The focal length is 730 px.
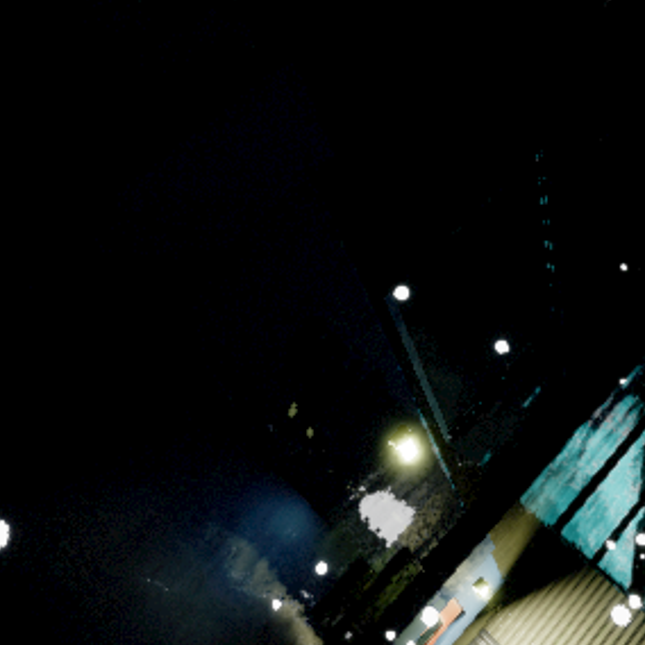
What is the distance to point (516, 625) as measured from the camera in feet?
50.8

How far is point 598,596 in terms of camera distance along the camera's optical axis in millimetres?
15263

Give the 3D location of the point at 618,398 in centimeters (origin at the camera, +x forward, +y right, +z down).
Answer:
(1357, 565, 137)

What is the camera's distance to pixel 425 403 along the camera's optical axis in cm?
948

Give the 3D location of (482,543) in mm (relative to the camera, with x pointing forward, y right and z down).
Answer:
(12568, 2763, 3635)

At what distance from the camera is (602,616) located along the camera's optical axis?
15.1 metres

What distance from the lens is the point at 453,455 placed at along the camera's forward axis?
11.0 metres

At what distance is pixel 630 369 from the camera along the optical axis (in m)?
13.1

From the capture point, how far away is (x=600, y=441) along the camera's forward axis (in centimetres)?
1515

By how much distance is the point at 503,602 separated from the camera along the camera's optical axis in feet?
51.5

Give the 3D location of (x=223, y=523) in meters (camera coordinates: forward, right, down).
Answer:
(7.90, -0.97, 2.01)

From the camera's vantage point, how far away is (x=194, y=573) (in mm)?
8052
